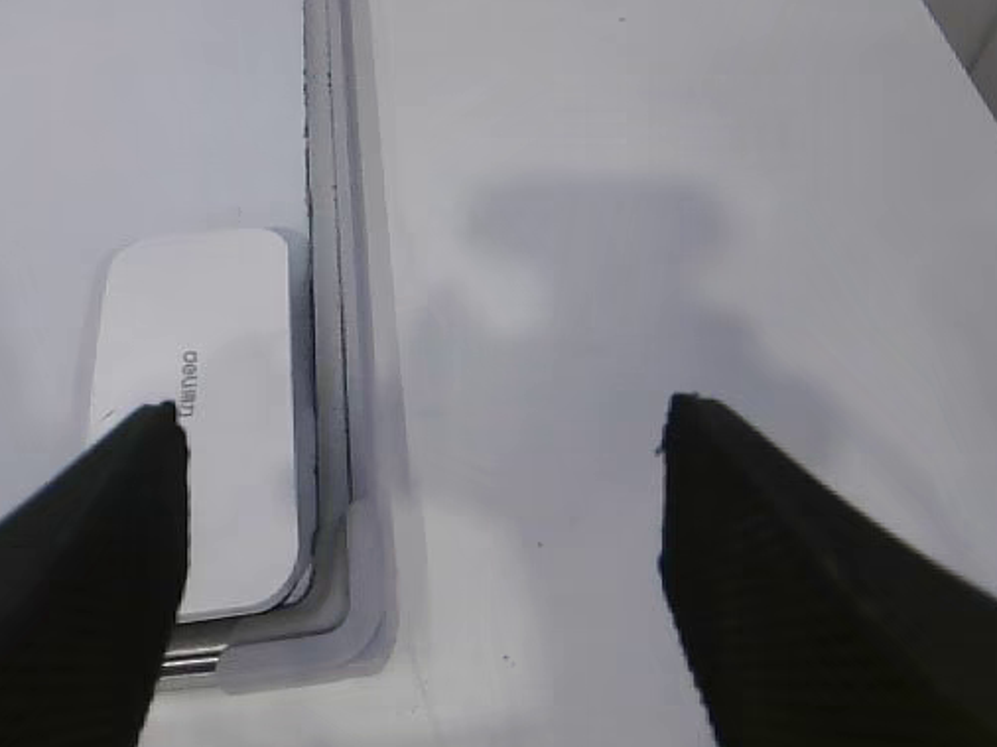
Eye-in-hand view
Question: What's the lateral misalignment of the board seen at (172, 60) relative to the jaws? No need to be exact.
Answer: left by 11 cm

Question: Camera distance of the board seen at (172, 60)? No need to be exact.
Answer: 44 cm

